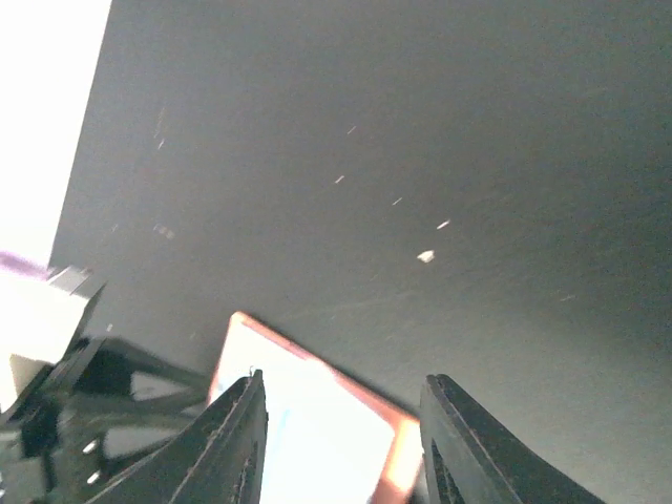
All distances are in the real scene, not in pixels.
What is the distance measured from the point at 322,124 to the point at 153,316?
0.235m

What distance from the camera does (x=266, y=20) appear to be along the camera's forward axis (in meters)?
0.342

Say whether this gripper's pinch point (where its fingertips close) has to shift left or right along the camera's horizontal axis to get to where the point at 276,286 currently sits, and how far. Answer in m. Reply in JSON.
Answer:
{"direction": "left", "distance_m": 0.040}

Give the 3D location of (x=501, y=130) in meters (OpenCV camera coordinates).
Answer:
(0.082, -0.059, 0.197)

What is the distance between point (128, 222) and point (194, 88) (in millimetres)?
160

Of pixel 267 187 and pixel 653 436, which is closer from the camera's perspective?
pixel 653 436

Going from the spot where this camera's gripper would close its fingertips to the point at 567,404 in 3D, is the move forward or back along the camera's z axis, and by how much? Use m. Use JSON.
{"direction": "forward", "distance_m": 0.065}

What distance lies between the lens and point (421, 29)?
23.8 centimetres

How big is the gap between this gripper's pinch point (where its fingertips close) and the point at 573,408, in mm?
115

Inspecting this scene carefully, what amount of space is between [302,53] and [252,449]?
28.9cm

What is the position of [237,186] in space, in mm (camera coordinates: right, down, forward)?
(-75, -53, 326)

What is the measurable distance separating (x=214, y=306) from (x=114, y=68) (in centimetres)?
43.2

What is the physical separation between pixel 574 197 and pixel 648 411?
85mm

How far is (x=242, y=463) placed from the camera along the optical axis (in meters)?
0.079

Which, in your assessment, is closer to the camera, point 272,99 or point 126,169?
point 272,99

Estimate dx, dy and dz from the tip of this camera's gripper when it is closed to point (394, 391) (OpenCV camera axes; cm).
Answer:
(2.9, 3.7, 11.4)

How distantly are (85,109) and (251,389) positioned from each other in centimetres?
67.5

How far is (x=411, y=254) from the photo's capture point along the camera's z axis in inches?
8.53

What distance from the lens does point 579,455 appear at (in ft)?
0.509

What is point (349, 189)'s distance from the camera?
0.825 feet

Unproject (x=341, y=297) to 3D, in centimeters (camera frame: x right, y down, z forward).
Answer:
(0.6, 2.6, 24.1)

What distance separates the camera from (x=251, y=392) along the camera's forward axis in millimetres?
86

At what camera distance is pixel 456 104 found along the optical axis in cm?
21.5

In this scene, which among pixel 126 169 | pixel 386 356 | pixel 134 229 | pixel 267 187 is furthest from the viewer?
pixel 126 169

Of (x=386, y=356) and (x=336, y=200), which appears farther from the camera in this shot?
(x=336, y=200)

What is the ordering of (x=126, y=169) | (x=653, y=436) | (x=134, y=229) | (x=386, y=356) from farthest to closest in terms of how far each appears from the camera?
(x=126, y=169), (x=134, y=229), (x=386, y=356), (x=653, y=436)

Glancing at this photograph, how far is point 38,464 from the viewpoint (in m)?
0.217
